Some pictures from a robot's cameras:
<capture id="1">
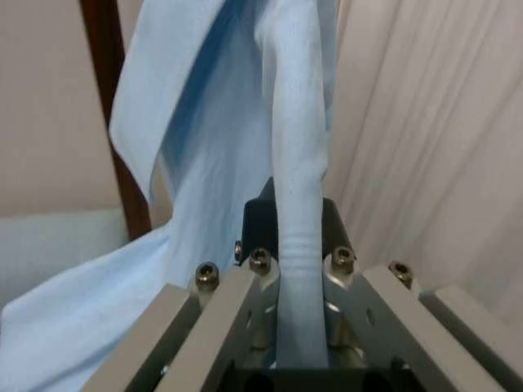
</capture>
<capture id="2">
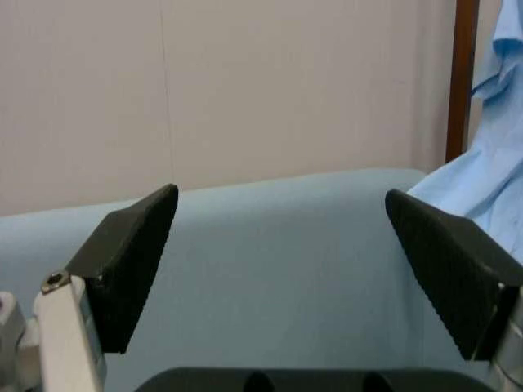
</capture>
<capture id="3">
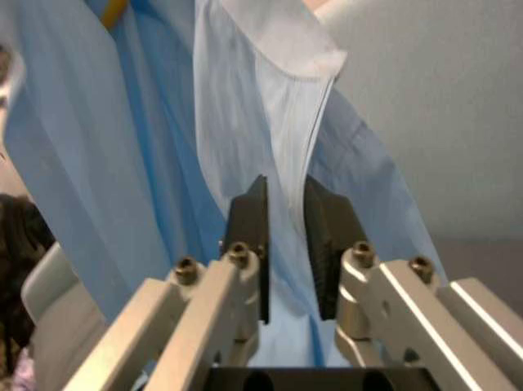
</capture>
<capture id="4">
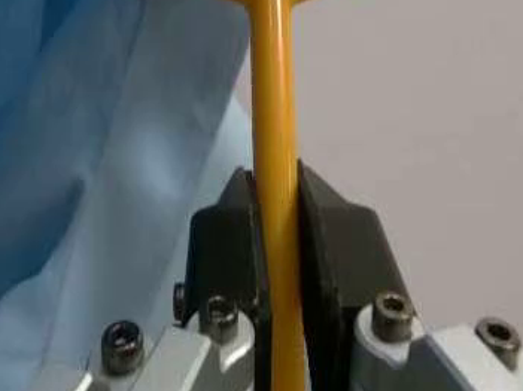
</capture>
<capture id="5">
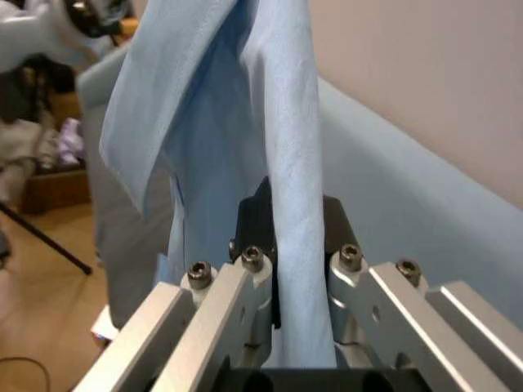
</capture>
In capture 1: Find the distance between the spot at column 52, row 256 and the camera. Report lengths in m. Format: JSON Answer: {"answer_m": 0.475}
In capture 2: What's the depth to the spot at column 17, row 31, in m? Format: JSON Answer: {"answer_m": 0.446}
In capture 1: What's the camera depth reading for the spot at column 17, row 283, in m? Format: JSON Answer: {"answer_m": 0.449}
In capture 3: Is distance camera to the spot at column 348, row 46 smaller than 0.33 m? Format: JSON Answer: {"answer": false}
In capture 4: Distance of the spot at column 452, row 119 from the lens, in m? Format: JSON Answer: {"answer_m": 0.597}
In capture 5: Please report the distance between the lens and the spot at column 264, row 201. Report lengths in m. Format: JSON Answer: {"answer_m": 0.121}
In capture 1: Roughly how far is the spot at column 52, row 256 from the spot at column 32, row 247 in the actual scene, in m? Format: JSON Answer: {"answer_m": 0.036}
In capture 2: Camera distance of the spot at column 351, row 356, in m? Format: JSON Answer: {"answer_m": 0.644}
